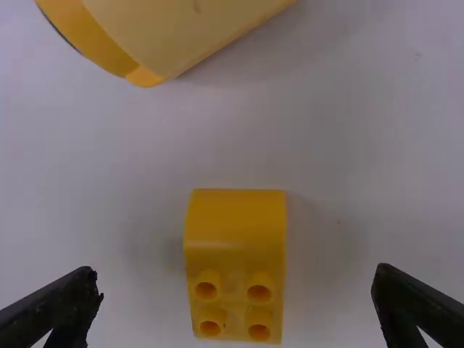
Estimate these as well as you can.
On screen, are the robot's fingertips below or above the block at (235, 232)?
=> below
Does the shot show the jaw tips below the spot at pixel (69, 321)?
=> no
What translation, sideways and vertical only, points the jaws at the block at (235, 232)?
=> right 0 mm, then up 22 mm
